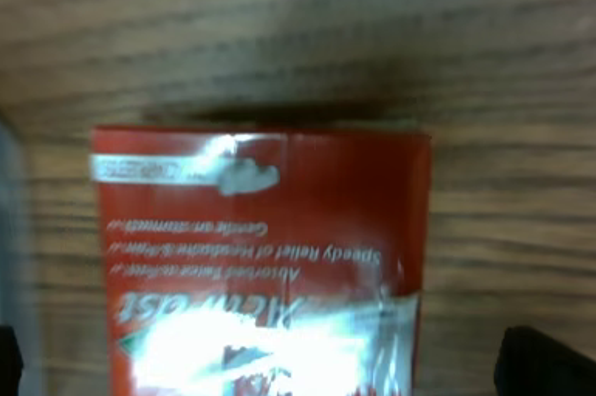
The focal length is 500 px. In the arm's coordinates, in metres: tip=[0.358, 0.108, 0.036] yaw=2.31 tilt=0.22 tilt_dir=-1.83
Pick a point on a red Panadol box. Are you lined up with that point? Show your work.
Red Panadol box: pixel (263, 220)
Where the gripper would land: (250, 352)
Gap right in the picture ≈ 0.002 m
Gap up in the picture ≈ 0.027 m
Picture right, in the arm's axes = (cos(yaw), sin(yaw)) = (cos(2.31), sin(2.31)) = (-0.674, 0.739)
Picture up, in the arm's axes = (-sin(yaw), cos(yaw)) = (-0.739, -0.674)
Move = gap right × picture right + gap up × picture up = 0.002 × (-0.674, 0.739) + 0.027 × (-0.739, -0.674) = (-0.021, -0.017) m
Target = tip + move = (0.358, 0.108) + (-0.021, -0.017) = (0.337, 0.091) m
Distance to move = √((-0.021)² + (-0.017)²) = 0.027 m
Lined up (within 0.02 m)? 0.027 ≥ 0.02, so no
